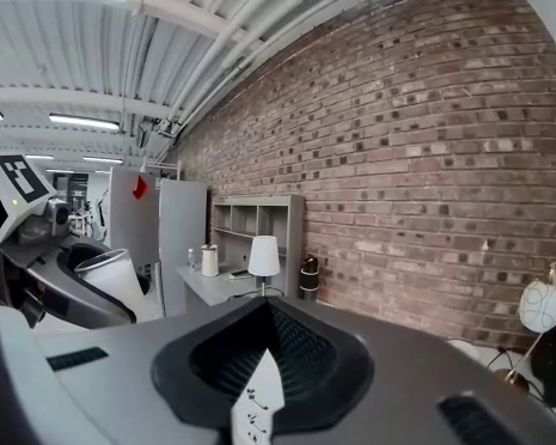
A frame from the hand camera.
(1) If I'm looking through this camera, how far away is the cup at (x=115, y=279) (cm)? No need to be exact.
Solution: 11 centimetres
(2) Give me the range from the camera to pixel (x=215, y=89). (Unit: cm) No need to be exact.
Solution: 151 centimetres
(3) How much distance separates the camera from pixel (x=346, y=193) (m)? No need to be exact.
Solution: 0.85 metres
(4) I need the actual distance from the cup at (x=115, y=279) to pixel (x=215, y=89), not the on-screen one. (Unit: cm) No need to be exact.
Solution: 204 centimetres
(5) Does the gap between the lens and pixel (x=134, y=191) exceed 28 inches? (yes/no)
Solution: yes
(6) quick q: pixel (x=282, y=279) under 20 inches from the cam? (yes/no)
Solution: no
